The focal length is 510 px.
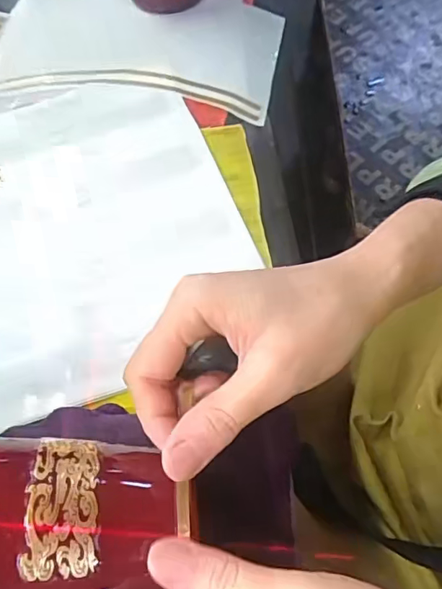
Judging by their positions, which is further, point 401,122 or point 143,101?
point 401,122

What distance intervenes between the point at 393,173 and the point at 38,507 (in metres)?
0.598

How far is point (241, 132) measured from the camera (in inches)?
16.78

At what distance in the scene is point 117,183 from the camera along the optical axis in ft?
1.310

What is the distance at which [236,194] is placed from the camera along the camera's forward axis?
39.8 cm

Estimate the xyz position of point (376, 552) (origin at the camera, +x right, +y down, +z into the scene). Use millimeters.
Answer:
(112, 187, 347)

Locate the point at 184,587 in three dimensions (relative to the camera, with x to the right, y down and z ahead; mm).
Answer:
(-14, 110, 177)

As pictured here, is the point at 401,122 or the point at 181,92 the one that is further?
the point at 401,122

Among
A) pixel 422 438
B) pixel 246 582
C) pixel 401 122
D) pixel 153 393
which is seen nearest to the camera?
pixel 246 582

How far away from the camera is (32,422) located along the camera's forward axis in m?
0.307

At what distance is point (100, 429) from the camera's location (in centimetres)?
27.2

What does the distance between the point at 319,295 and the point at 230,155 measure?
229 millimetres

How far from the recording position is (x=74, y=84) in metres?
0.470

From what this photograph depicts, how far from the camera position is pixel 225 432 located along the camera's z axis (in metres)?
0.204

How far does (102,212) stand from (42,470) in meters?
0.231

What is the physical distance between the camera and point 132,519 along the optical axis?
0.207 m

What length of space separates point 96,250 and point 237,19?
0.287m

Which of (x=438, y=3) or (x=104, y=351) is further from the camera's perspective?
(x=438, y=3)

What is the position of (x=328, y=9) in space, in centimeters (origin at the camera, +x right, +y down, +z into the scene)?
(15.9, -41.8, 82.4)

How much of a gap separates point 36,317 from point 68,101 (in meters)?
0.213

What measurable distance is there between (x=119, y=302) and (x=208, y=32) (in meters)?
0.300

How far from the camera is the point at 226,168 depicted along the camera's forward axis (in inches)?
16.14

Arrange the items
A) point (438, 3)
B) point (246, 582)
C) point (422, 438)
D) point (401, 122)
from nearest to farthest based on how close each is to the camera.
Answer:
point (246, 582) < point (422, 438) < point (401, 122) < point (438, 3)
